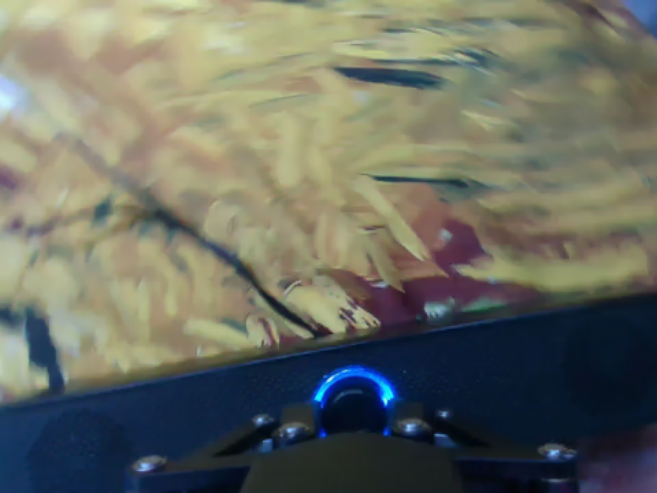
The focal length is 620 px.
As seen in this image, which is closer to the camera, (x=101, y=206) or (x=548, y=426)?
(x=548, y=426)

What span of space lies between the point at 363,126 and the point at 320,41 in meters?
0.051

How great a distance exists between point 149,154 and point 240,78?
0.200 ft

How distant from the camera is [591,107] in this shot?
324 millimetres

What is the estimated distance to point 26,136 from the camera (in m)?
0.327

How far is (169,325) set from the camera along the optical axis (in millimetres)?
317

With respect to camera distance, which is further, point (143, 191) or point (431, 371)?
point (143, 191)

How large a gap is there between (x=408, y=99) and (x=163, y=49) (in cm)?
13.1

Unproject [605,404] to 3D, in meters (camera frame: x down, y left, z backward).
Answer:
(0.067, -0.117, -0.256)

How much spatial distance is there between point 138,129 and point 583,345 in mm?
240

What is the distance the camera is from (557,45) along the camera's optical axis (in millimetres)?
327

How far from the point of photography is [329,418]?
22.2 cm

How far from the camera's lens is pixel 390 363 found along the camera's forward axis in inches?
9.29

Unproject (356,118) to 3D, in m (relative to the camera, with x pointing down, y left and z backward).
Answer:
(-0.068, -0.015, -0.325)

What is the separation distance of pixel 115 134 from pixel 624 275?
0.274m

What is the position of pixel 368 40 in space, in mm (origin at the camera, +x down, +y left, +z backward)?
(-110, -22, -329)

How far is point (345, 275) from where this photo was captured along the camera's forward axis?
318 millimetres

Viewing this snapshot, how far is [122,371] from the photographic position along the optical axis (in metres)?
0.313

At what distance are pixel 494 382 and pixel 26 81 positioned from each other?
0.276 m

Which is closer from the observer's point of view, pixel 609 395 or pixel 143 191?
pixel 609 395

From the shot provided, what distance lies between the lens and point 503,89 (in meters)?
0.326
